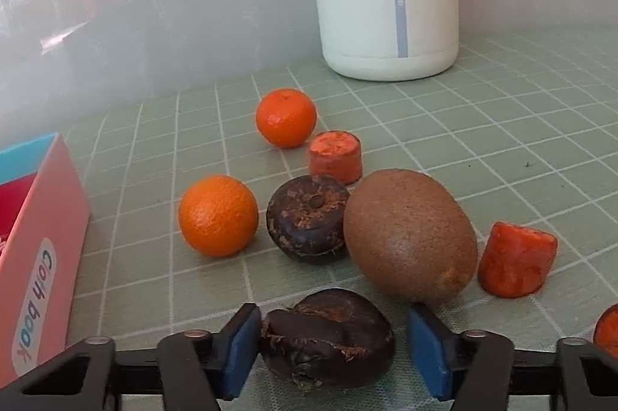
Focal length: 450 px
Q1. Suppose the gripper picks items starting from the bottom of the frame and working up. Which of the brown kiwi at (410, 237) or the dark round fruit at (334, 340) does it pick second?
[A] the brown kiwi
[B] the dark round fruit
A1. A

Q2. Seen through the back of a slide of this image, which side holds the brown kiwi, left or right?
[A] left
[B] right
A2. A

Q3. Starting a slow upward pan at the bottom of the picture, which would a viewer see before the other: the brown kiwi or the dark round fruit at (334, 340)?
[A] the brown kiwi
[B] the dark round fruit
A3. B

